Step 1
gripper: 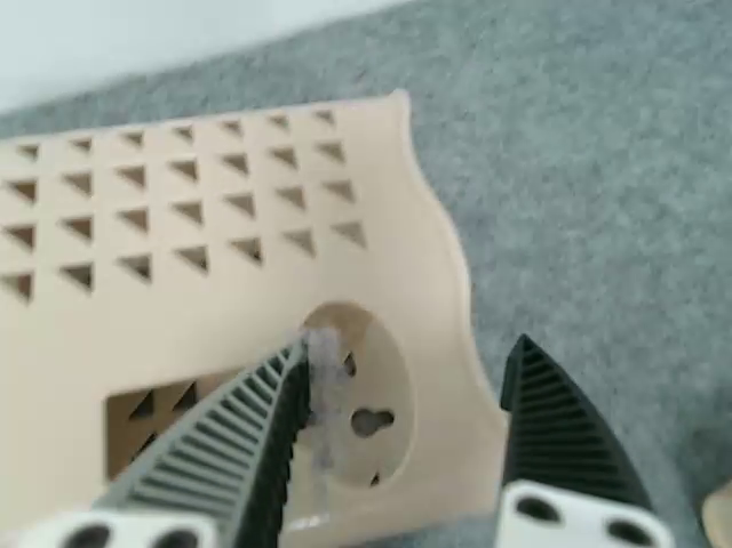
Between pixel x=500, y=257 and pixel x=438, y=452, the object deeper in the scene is pixel x=500, y=257.
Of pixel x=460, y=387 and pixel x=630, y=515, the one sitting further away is pixel x=460, y=387.
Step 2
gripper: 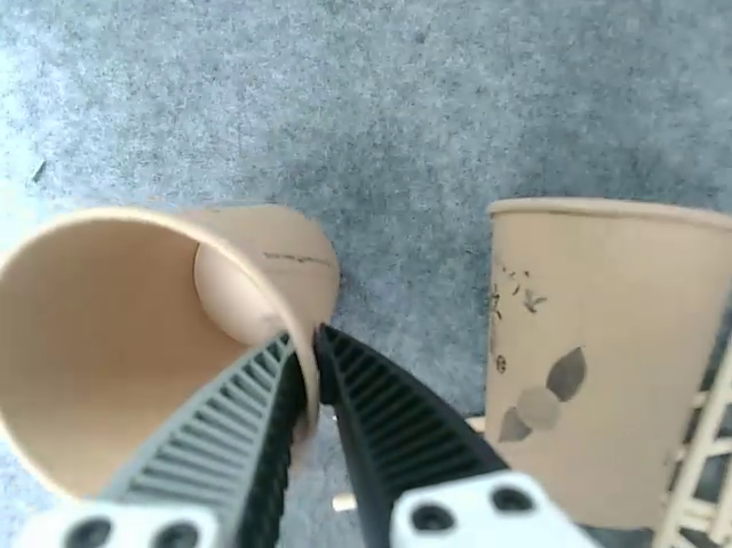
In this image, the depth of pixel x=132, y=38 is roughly twenty centimetres.
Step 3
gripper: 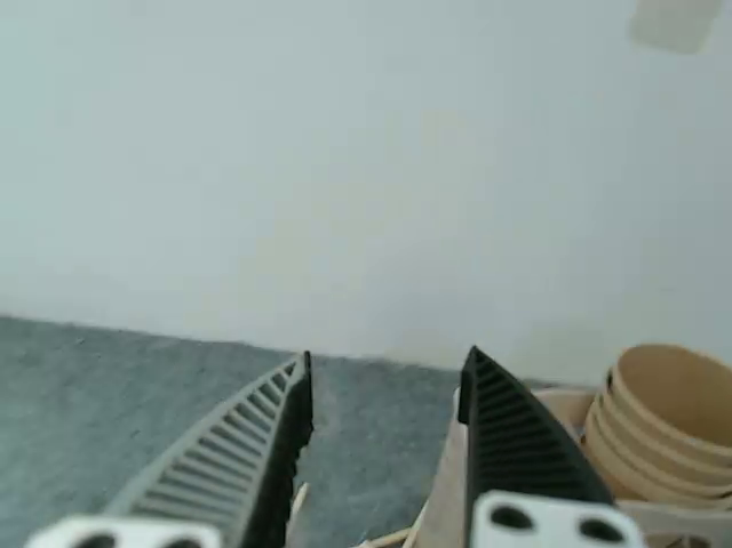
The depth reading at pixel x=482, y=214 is forty-seven centimetres.
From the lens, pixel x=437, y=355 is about fifty-six centimetres away.
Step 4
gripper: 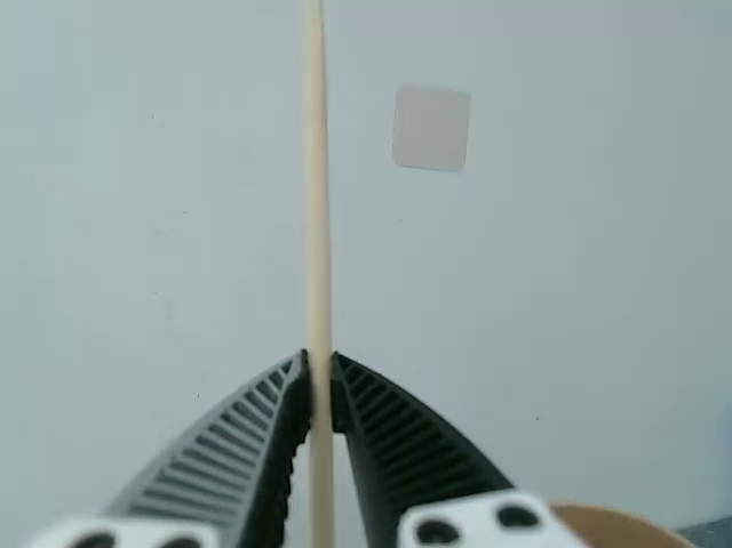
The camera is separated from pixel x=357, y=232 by thirty-six centimetres.
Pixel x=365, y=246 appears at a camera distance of thirty-six centimetres.
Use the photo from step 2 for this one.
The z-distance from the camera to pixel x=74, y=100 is twenty centimetres.
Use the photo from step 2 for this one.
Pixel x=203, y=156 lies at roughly twenty centimetres from the camera.
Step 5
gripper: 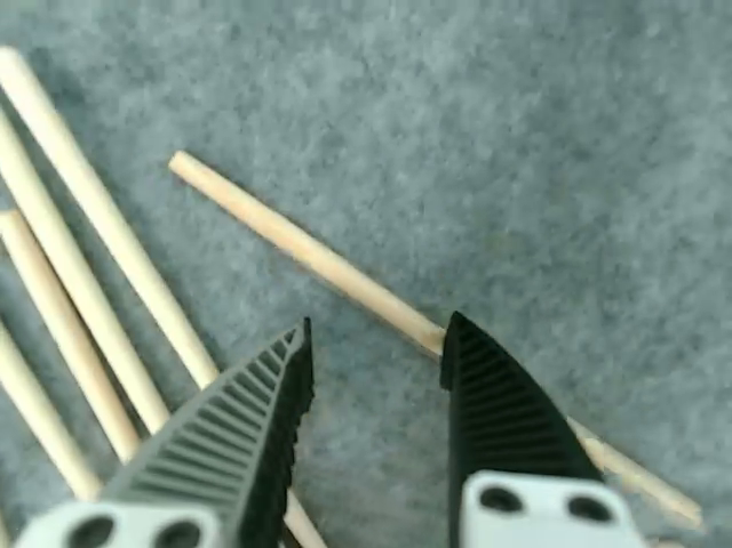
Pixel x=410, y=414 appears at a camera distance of fifteen centimetres.
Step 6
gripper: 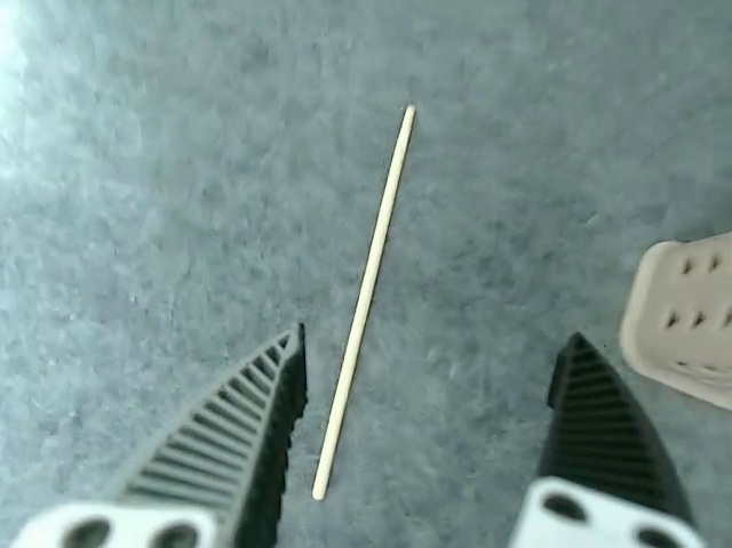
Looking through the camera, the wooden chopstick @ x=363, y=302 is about twenty-four centimetres away.
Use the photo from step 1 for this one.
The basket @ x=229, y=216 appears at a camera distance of seventeen centimetres.
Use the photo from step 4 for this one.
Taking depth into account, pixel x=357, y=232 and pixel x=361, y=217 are one centimetre apart.
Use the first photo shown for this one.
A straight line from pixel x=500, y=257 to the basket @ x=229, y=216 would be ten centimetres long.
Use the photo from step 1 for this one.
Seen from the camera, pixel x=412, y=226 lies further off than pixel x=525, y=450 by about nine centimetres.
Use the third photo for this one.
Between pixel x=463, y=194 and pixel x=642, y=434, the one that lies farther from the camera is pixel x=463, y=194.
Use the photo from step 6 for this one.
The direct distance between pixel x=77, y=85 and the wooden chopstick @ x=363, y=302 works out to fifteen centimetres.
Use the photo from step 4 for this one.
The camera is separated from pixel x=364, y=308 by thirty-seven centimetres.
